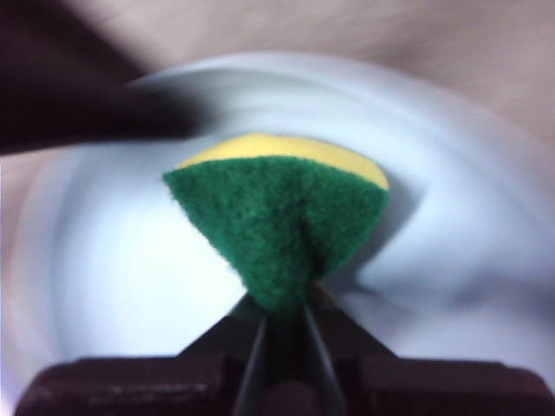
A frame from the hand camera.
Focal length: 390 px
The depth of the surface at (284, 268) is 99 mm.
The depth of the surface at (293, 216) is 99 mm.
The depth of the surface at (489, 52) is 316 mm.
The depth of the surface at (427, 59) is 325 mm.
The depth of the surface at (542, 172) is 279 mm.
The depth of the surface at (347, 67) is 331 mm.
